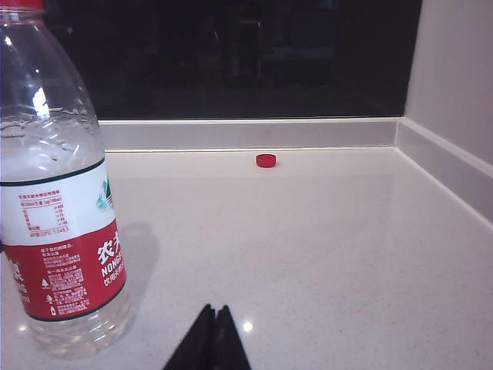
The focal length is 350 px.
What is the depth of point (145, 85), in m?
0.620
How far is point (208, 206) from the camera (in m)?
0.442
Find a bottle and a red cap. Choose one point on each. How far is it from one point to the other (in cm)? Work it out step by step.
Bottle: pixel (57, 192), depth ≈ 18.8 cm
Red cap: pixel (266, 161), depth ≈ 57.5 cm
Offset in the image plane ≈ 13.6 cm
Depth offset = 57.5 - 18.8 = 38.7 cm
Straight-line distance = sqrt(offset in the image plane^2 + depth offset^2) = sqrt(13.6^2 + 38.7^2) = 41.0 cm
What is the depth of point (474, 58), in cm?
45.7
